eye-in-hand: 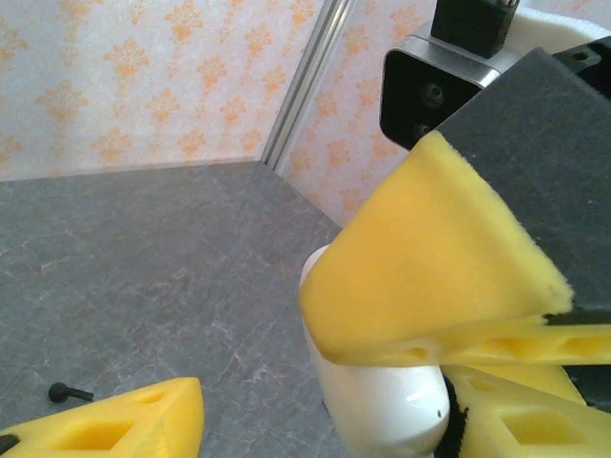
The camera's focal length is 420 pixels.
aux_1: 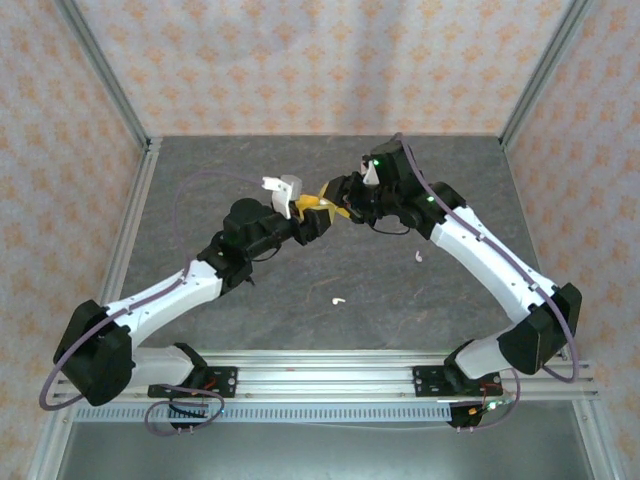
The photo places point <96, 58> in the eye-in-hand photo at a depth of 50 cm.
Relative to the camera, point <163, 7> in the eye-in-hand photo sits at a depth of 53 cm.
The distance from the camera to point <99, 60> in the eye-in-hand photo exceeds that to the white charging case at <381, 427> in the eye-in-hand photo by 44 cm.
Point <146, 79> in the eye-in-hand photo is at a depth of 57 cm.
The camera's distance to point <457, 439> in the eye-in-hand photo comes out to 7 cm.
